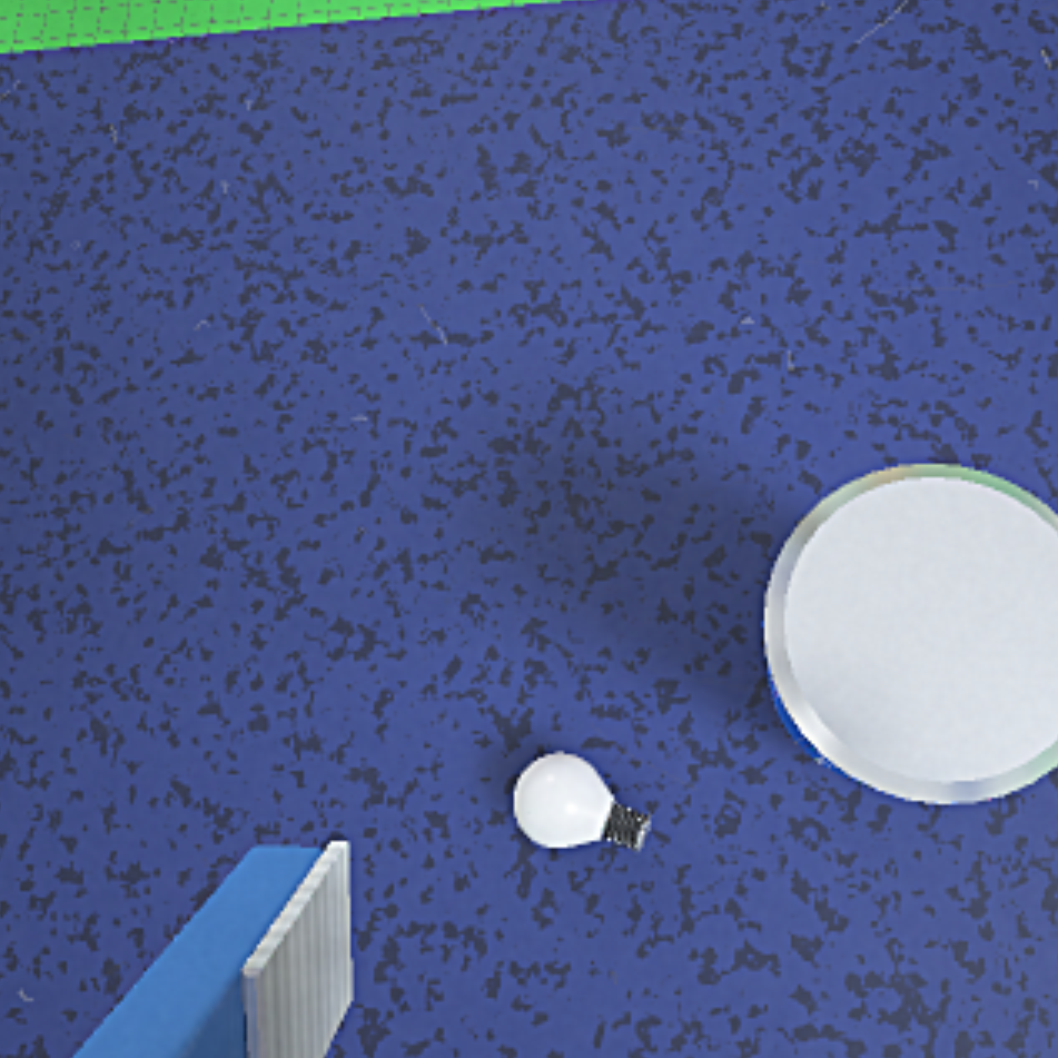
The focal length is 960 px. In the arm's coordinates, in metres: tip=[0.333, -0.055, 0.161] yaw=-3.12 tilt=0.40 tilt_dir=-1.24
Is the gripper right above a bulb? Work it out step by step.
Bulb: at (572, 806)
Where the gripper would land: (767, 809)
Error right in the image ≈ -0.055 m
Error up in the image ≈ 0.001 m
Image right, in the arm's axes = (cos(yaw), sin(yaw)) = (cos(-3.12), sin(-3.12)) = (-1.000, -0.022)
Image up, in the arm's axes = (-sin(yaw), cos(yaw)) = (0.022, -1.000)
Move = error right × image right + error up × image up = -0.055 × (-1.000, -0.022) + 0.001 × (0.022, -1.000) = (0.055, 0.000) m
Target = tip + move = (0.333, -0.055) + (0.055, 0.000) = (0.388, -0.055) m
Distance to move = √(0.055² + 0.000²) = 0.055 m
Lined up (within 0.02 m)? 0.055 ≥ 0.02, so no
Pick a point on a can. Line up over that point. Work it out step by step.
Can: at (936, 635)
Where the gripper would land: (767, 809)
Error right in the image ≈ 0.034 m
Error up in the image ≈ 0.039 m
Image right, in the arm's axes = (cos(yaw), sin(yaw)) = (cos(-3.12), sin(-3.12)) = (-1.000, -0.022)
Image up, in the arm's axes = (-sin(yaw), cos(yaw)) = (0.022, -1.000)
Move = error right × image right + error up × image up = 0.034 × (-1.000, -0.022) + 0.039 × (0.022, -1.000) = (-0.033, -0.040) m
Target = tip + move = (0.333, -0.055) + (-0.033, -0.040) = (0.300, -0.095) m
Distance to move = √((-0.033)² + (-0.040)²) = 0.052 m
Lined up before the move (within 0.02 m)? 0.052 ≥ 0.02, so no
